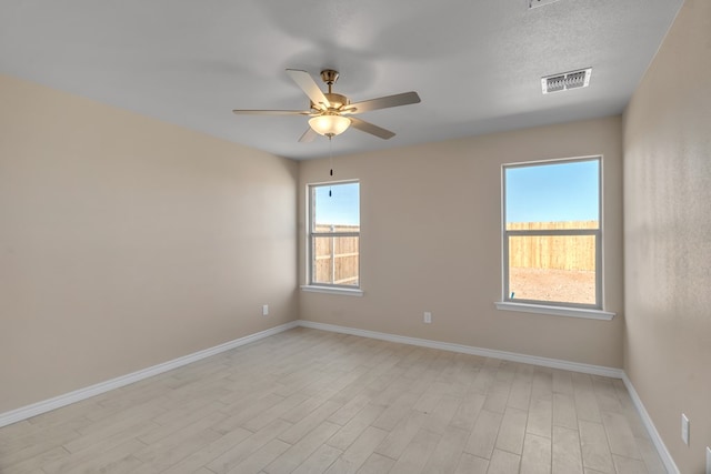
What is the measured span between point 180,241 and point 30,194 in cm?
125

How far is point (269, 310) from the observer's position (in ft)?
15.5

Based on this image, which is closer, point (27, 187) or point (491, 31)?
point (491, 31)

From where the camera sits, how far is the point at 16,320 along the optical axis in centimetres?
251

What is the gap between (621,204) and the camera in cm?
324

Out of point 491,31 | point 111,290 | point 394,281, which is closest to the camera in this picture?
point 491,31

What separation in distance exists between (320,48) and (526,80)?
153 centimetres

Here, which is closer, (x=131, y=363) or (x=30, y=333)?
(x=30, y=333)

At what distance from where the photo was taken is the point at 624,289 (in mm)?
3170

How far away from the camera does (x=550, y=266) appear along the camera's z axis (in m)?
3.63

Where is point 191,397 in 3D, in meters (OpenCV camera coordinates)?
(-1.36, 1.34, 2.89)

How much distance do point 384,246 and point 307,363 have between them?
172cm

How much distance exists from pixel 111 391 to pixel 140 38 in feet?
9.19

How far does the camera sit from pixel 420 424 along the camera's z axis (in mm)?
2469

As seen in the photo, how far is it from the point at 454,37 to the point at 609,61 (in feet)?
3.66

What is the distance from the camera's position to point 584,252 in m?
3.49

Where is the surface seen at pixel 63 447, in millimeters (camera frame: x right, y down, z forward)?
(-1847, 1337, 2203)

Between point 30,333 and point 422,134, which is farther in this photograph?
point 422,134

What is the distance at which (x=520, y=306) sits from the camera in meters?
3.67

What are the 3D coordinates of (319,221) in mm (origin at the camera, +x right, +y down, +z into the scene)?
(-543, -234, 5227)

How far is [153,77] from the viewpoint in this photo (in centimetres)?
250

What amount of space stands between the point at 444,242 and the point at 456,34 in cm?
249

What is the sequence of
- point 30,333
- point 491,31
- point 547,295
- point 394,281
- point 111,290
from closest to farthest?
point 491,31
point 30,333
point 111,290
point 547,295
point 394,281
